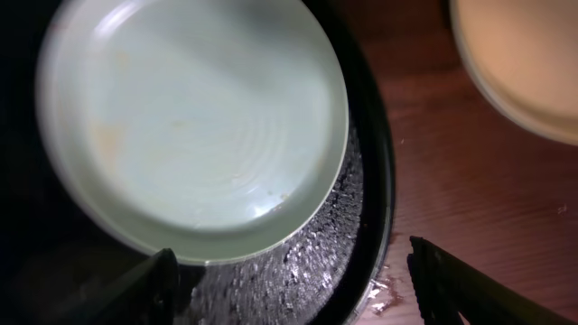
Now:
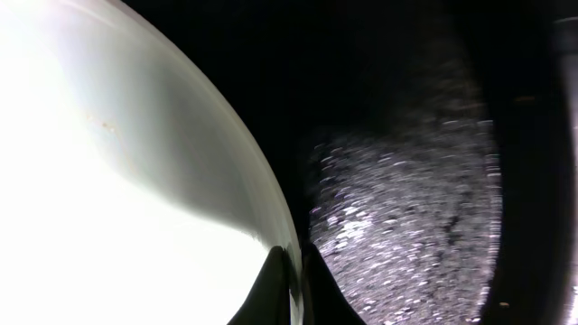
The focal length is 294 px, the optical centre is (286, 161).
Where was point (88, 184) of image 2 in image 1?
[160, 140]
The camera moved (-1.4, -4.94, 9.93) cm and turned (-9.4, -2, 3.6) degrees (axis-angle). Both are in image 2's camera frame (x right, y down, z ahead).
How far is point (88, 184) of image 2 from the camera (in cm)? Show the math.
In image 1: (160, 140)
Lens distortion: small
Corrected for the turn = (160, 140) rotated by (9.4, 2, -3.6) degrees = (167, 99)
Disparity in y = 99 − 184 = -85 px
Pixels from centre = 99 − 161 = -62 px
Depth = (focal length × move down − pixels from centre × move ahead) / disparity = (294 × (-4.94) − (-62) × 9.93) / (-85) = (-1452.36 − (-615.66)) / (-85) = -836.7 / (-85) = 9.8 cm
